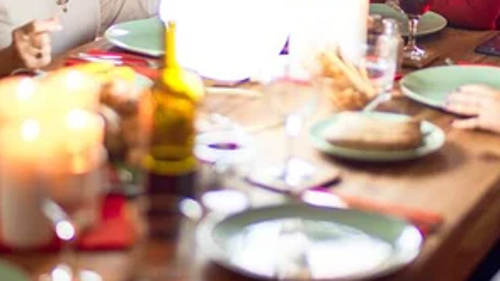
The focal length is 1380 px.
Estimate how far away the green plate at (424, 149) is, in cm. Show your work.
Opposite edges: (311, 137), (445, 137)
Real size ≈ 19.7 cm
Size in pixels = 445 - 311 = 134 px
Depth = focal length · real size / size in pixels = 1380 · 19.7 / 134 = 202.9 cm
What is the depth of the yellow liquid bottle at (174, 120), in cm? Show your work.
Opposite edges: (173, 21), (162, 194)
Real size ≈ 21.6 cm
Size in pixels = √((173 - 162)² + (194 - 21)²) = 173 px
Depth = focal length · real size / size in pixels = 1380 · 21.6 / 173 = 172.3 cm
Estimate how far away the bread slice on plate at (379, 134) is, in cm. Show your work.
Opposite edges: (323, 131), (422, 134)
Real size ≈ 14.3 cm
Size in pixels = √((422 - 323)² + (134 - 131)²) = 99 px
Depth = focal length · real size / size in pixels = 1380 · 14.3 / 99 = 199.3 cm
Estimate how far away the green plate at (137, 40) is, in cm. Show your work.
Opposite edges: (103, 36), (163, 36)
Real size ≈ 11.3 cm
Size in pixels = 163 - 103 = 60 px
Depth = focal length · real size / size in pixels = 1380 · 11.3 / 60 = 259.9 cm
